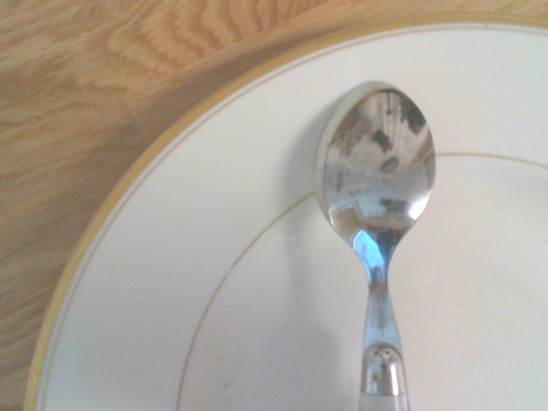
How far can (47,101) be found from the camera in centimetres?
19.1

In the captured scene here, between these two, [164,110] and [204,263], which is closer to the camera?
[204,263]

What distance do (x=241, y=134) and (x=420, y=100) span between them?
2.23 inches

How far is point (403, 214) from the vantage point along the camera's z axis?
14.8cm

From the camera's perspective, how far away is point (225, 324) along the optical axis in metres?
0.162

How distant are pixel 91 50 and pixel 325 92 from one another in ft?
0.304

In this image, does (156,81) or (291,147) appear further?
(156,81)

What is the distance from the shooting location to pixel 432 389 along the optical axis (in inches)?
6.41

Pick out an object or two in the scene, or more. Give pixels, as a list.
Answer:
- pale handle [384,402]

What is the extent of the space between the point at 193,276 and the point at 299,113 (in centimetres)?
6.0

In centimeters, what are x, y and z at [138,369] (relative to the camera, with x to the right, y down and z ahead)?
(-4.0, 4.9, 15.3)

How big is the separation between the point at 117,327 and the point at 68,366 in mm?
17

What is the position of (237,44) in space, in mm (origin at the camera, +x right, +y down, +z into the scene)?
(-14, -57, 191)

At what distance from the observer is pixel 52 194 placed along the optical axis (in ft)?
0.607

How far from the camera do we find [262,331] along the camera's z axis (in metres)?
0.165

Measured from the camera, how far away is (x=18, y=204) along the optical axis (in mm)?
185

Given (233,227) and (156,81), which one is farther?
(156,81)

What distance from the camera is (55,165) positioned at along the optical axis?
0.187 m
